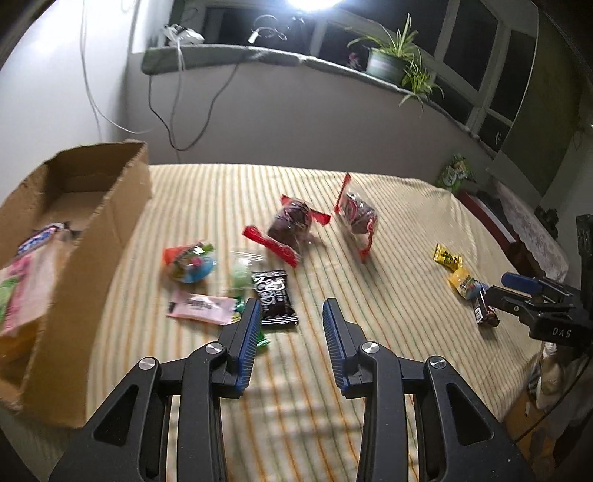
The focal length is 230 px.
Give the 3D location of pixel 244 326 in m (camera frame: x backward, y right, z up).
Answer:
(-0.091, -0.020, -0.034)

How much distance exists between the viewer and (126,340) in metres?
0.11

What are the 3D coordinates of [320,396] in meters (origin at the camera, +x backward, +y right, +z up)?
(-0.121, 0.018, -0.094)

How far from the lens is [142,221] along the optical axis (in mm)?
192

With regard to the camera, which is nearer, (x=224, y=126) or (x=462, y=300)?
(x=462, y=300)

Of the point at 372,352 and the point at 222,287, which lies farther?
the point at 222,287

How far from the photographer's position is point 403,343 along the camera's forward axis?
0.16 m

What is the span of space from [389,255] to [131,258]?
256 mm

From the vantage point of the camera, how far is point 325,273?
0.652ft

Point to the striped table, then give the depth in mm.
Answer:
[297, 408], 112 mm

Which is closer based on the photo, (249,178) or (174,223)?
(174,223)

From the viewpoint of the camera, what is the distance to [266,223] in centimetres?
22.7

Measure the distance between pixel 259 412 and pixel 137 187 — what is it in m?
0.21

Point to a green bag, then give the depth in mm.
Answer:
(456, 172), 721 mm

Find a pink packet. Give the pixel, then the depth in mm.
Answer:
(202, 305), 146 mm

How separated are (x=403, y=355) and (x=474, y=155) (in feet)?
3.61

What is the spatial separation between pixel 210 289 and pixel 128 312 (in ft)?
0.22

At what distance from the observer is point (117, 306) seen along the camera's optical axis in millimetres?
128

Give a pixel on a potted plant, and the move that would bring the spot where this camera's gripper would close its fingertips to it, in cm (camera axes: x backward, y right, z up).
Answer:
(393, 63), offset (-35.4, 31.7, 60.5)

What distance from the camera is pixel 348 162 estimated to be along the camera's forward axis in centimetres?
70.0

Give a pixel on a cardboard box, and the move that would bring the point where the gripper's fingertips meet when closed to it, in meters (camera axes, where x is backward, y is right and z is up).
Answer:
(122, 208), offset (-0.016, -0.137, 0.066)

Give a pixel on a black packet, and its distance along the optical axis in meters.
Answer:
(275, 299), 0.160 meters

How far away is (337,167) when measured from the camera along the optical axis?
2.311 ft
